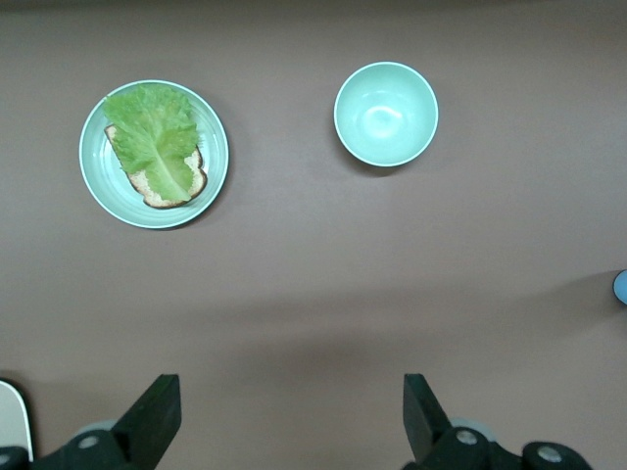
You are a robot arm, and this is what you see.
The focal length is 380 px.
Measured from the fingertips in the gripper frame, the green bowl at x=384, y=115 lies 4.1 in to the right, 8.0 in up and 15.0 in forward.
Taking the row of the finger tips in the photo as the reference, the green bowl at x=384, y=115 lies above it.
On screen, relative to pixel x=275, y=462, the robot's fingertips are higher.
